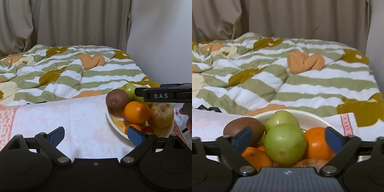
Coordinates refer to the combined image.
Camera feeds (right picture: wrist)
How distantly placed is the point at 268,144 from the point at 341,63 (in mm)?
746

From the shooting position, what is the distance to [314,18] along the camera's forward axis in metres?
1.094

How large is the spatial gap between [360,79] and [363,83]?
0.034m

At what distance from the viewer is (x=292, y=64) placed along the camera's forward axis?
0.733 m

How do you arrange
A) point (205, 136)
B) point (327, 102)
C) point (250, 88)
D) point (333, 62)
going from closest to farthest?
point (205, 136)
point (327, 102)
point (250, 88)
point (333, 62)

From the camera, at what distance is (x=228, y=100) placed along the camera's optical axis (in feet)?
1.745

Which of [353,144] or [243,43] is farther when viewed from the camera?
[243,43]

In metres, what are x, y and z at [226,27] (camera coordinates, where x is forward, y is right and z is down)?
(1.163, -0.599, -0.664)

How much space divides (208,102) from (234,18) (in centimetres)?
84.5

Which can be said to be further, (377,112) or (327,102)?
(327,102)

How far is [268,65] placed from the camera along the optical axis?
2.570 feet

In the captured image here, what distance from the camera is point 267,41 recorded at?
3.538 feet

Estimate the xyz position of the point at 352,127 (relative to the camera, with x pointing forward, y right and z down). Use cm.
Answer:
(25.4, 12.7, 6.2)

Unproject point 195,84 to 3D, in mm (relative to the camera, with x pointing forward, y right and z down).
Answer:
(671, -524, -62)

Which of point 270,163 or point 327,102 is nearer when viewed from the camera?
point 270,163

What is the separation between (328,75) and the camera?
0.696 meters

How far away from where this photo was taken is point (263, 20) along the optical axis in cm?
116.7

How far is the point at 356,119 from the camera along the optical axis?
382mm

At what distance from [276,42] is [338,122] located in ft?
3.173

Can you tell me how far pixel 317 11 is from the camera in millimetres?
1042

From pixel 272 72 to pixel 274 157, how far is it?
551mm

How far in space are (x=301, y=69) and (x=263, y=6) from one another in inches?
31.13

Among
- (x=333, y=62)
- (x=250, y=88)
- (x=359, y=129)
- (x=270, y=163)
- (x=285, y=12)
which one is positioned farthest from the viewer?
(x=285, y=12)
